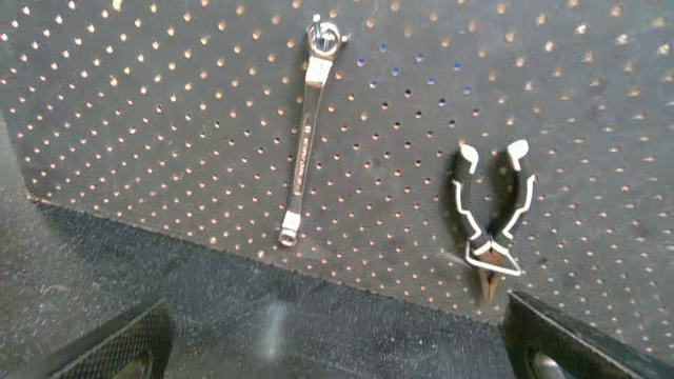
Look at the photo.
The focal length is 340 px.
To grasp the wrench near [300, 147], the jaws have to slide left.
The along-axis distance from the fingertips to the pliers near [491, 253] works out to 169 millimeters.
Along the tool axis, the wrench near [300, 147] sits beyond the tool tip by 188 millimeters.
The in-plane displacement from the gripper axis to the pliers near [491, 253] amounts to 125 millimeters right and 100 millimeters down.
